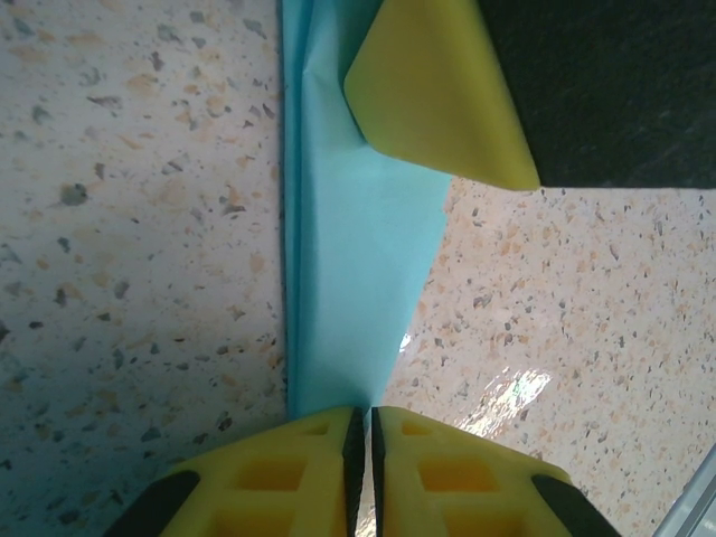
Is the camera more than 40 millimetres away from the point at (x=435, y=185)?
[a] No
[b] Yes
[b]
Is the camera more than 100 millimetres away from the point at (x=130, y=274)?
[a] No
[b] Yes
[a]
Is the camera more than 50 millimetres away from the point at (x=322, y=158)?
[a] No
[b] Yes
[b]
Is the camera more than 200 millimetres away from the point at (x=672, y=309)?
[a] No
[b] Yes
[a]
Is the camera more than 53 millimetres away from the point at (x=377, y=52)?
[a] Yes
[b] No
[a]
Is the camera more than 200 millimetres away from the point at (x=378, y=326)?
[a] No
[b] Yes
[a]
